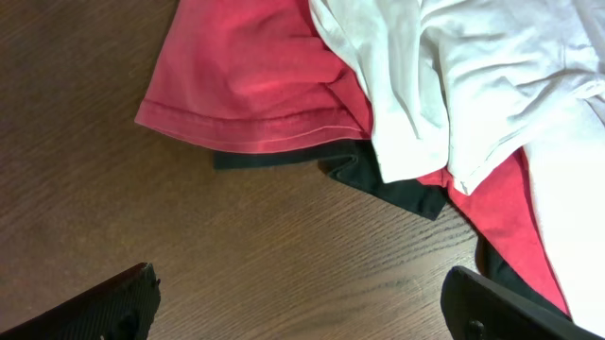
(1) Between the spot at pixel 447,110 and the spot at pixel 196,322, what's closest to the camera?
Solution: spot at pixel 447,110
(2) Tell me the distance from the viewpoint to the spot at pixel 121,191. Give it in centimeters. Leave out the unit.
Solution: 20.7
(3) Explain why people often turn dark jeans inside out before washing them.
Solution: It helps reduce fading and wear on the outer side of the fabric.
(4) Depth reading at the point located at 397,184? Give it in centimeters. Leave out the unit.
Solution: 19.9
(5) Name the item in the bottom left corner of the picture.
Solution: A black gripper finger
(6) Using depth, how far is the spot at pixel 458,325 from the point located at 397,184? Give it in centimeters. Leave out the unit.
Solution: 12.0
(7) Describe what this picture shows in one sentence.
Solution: Red, white and black pieces of fabric, probably clothes, lie in a loose pile on a brown wood-grain surface, with two dark gripper fingers showing at the bottom corners.
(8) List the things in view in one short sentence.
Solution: There are red, white and black cloths, a brown wood-grain surface and two black gripper fingers.
